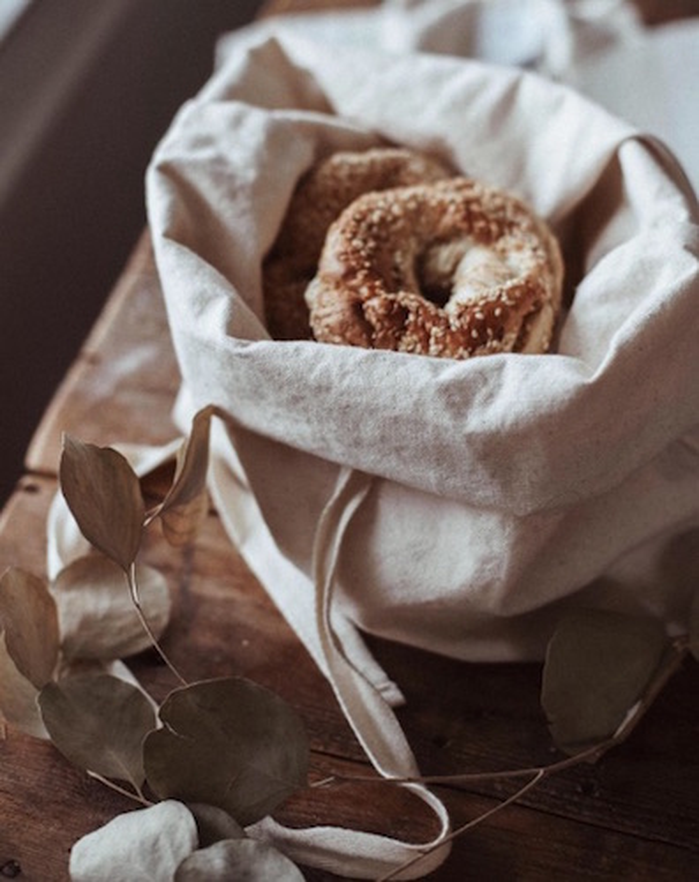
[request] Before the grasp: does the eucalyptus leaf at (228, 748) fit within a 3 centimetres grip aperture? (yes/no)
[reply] no
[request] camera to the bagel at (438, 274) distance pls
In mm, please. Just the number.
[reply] 793
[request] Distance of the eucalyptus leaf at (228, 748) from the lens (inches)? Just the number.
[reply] 27.4
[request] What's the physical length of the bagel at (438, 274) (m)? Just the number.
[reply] 0.102
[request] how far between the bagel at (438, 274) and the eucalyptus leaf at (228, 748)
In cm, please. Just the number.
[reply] 22.8
